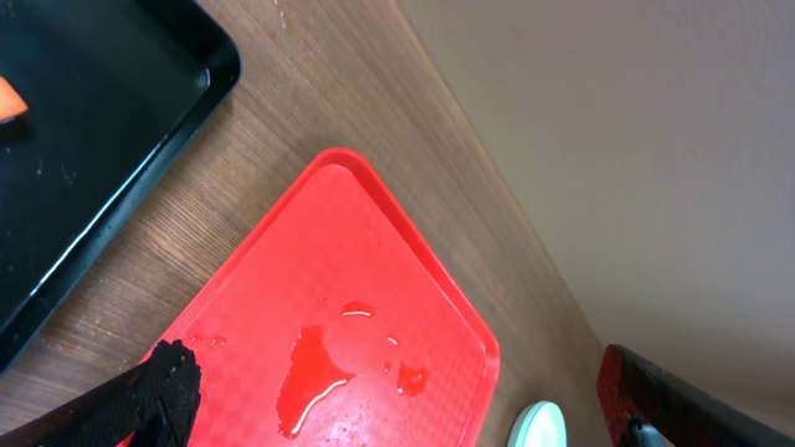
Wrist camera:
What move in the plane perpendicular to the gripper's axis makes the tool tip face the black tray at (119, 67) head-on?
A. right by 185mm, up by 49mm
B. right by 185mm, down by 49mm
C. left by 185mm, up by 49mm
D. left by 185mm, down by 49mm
C. left by 185mm, up by 49mm
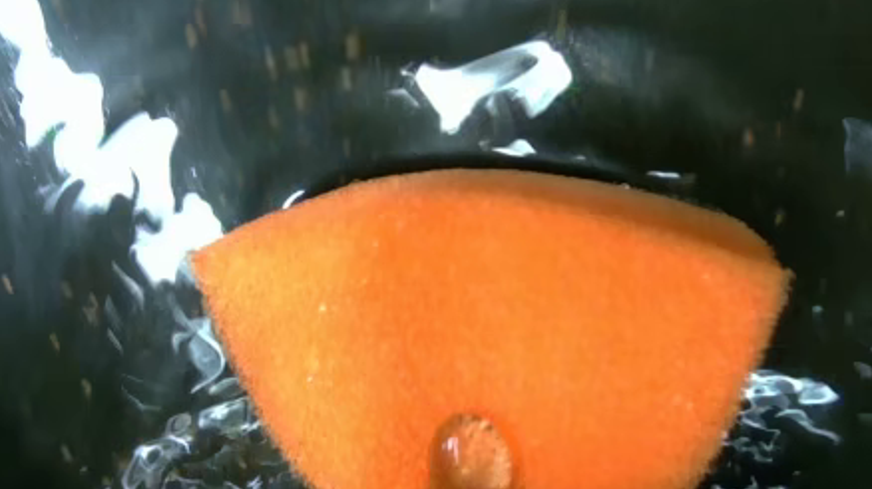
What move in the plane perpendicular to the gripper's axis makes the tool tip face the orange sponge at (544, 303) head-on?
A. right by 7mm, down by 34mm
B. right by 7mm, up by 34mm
B. right by 7mm, up by 34mm
